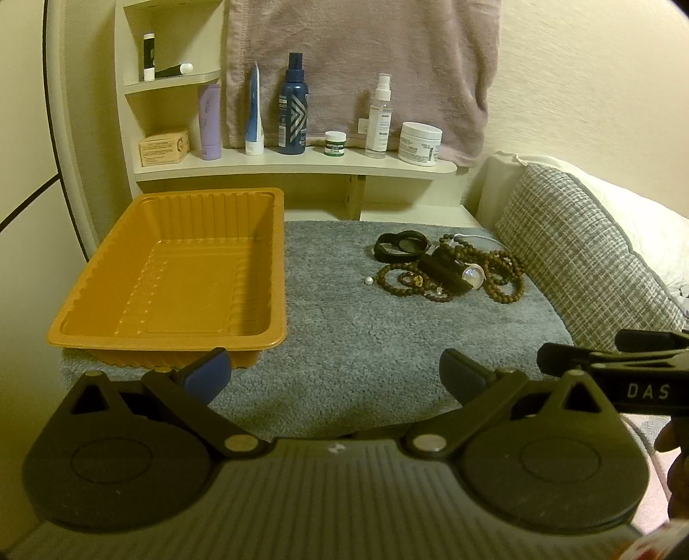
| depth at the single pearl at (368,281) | 38 centimetres |
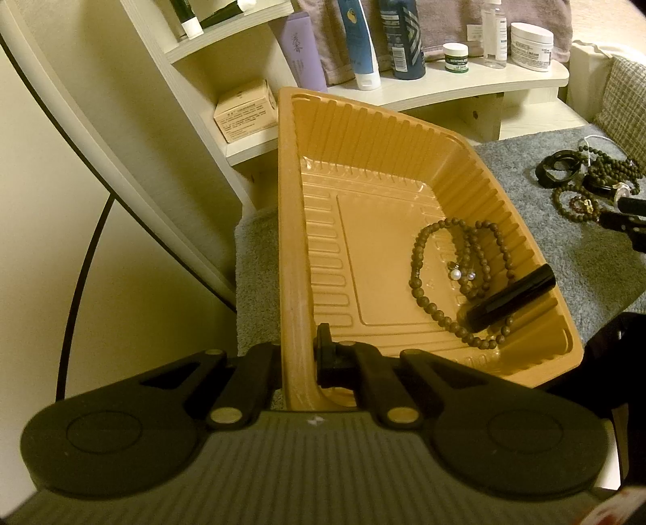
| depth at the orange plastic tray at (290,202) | 15 centimetres |
